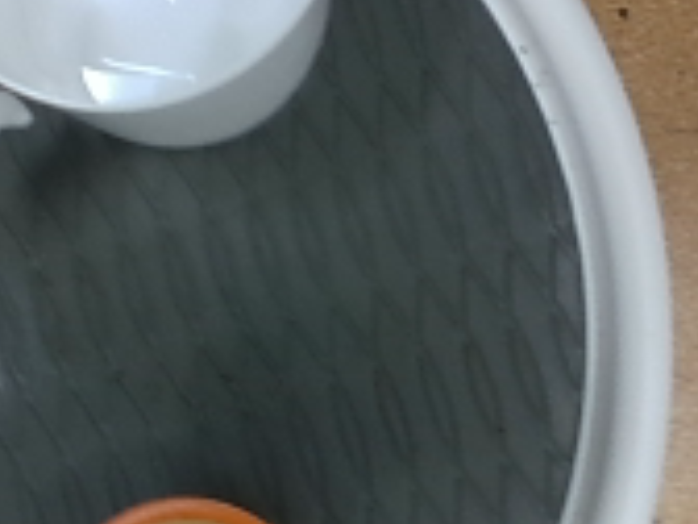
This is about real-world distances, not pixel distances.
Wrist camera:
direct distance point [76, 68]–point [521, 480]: 0.128 m.
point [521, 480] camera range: 0.274 m.
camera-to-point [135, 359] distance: 0.275 m.
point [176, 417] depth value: 0.274 m.
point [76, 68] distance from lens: 0.266 m.
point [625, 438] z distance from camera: 0.266 m.
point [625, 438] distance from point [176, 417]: 0.095 m.
